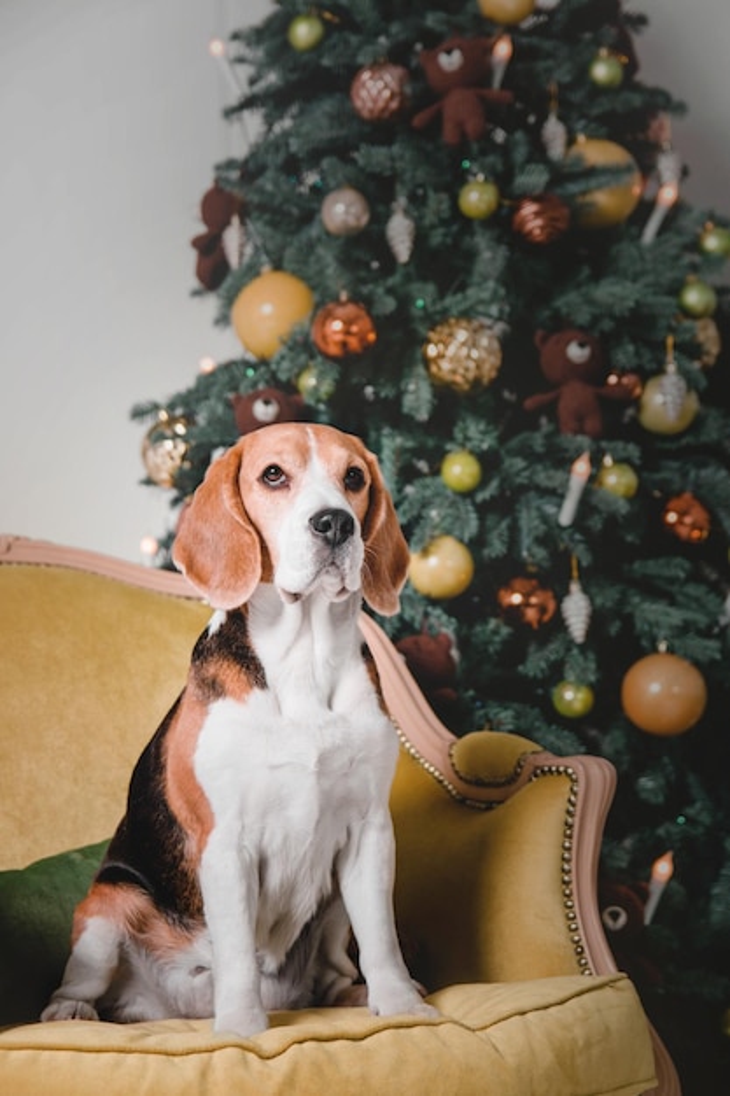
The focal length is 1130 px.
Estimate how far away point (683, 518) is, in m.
3.092
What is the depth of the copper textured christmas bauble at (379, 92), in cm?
282.2
